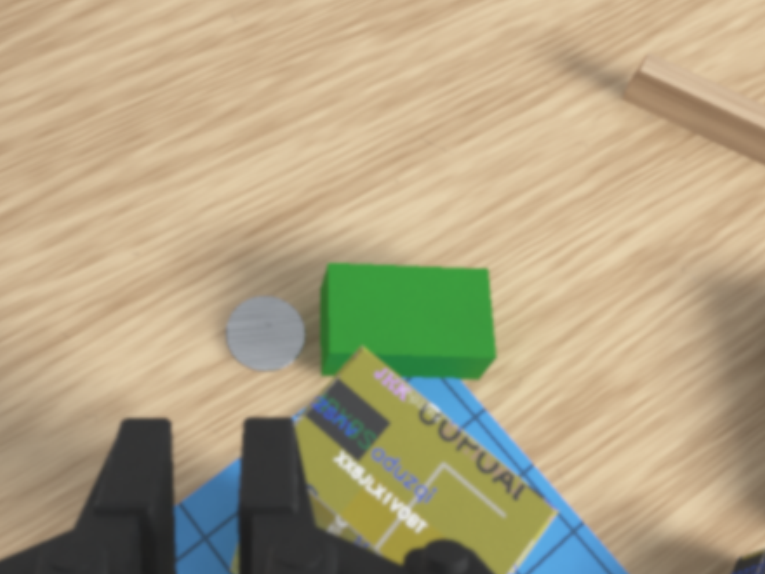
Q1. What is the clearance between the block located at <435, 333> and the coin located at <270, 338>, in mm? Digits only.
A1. 5

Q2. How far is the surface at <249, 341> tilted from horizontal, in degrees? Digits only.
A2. 0

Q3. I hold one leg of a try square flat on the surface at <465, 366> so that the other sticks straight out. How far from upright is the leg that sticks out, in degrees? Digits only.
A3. 90

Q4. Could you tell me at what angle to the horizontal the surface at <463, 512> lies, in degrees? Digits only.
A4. 0

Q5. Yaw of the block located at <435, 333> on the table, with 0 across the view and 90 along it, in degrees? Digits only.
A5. 2

